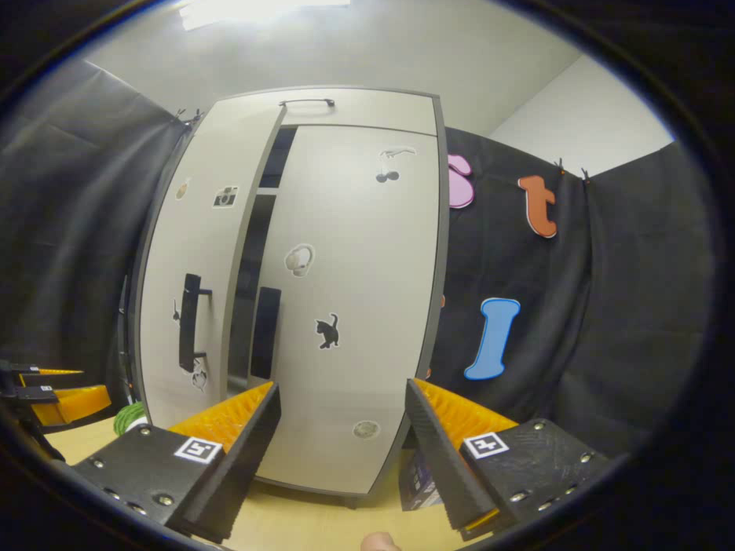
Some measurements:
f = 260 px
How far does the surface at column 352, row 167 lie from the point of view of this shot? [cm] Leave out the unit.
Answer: 35.1
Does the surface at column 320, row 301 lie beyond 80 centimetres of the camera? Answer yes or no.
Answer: No
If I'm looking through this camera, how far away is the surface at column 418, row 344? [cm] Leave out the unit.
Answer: 32.2
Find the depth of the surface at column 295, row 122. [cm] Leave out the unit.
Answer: 36.7
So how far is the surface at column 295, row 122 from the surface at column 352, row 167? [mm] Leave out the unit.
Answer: 171
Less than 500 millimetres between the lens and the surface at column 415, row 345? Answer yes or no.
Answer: Yes
